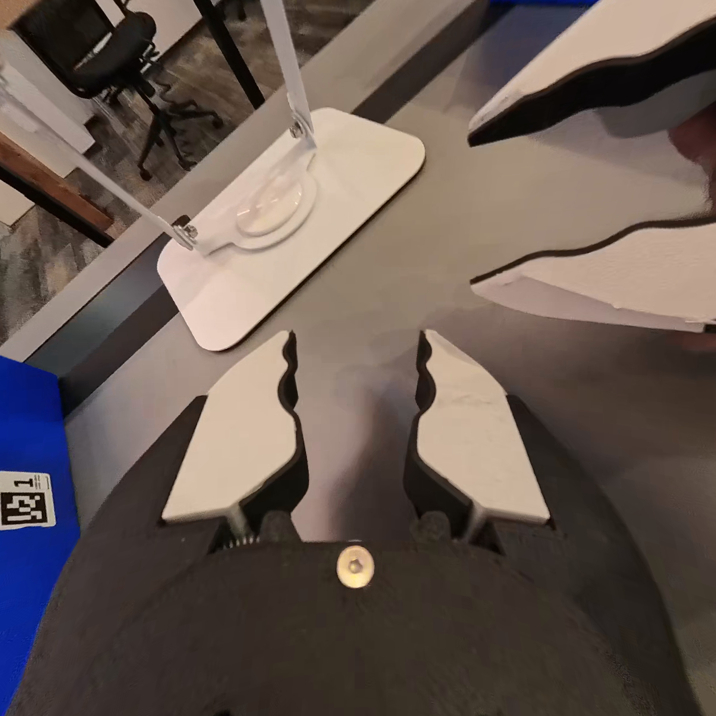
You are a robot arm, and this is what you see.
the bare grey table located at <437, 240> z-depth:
19.1 centimetres
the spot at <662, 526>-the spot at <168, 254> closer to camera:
the spot at <662, 526>
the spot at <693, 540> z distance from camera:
10.5 centimetres
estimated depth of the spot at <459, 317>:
16.7 centimetres
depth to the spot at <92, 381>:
26.1 centimetres
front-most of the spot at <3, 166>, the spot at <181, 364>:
the spot at <181, 364>
